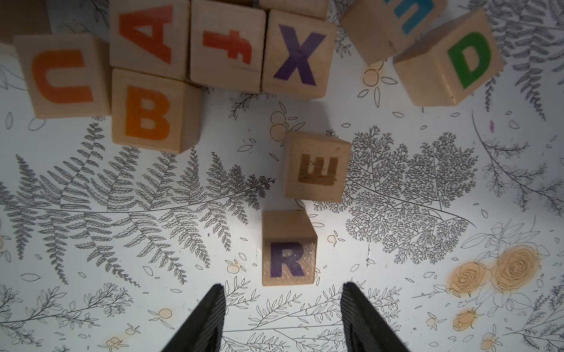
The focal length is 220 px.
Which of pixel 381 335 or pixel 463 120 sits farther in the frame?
pixel 463 120

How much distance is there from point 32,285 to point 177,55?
16.9cm

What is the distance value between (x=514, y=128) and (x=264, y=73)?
6.68 inches

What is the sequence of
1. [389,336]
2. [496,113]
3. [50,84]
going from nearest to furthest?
[389,336]
[50,84]
[496,113]

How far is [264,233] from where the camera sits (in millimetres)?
120

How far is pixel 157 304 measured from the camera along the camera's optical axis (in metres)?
0.153

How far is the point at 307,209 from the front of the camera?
0.145 m

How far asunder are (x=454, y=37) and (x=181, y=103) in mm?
125

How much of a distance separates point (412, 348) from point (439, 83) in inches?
7.78

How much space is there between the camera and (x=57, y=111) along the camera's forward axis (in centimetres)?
8.9

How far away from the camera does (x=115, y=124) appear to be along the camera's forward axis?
0.304 feet

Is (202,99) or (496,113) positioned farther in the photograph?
(496,113)

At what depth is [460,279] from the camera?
6.84 inches

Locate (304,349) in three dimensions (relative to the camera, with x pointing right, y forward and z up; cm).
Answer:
(1.8, 17.6, -12.7)

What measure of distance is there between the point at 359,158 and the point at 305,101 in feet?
0.160

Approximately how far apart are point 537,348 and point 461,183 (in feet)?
0.611

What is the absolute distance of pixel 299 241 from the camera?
0.118m

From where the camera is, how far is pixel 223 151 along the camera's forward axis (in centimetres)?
13.0

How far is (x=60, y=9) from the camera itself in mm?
103

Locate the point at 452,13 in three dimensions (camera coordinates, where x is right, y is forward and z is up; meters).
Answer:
(0.097, 0.122, 0.087)

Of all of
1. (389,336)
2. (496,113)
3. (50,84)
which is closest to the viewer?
(389,336)

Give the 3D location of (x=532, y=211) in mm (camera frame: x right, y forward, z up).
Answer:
(185, 164, -24)

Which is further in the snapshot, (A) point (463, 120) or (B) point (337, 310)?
(A) point (463, 120)
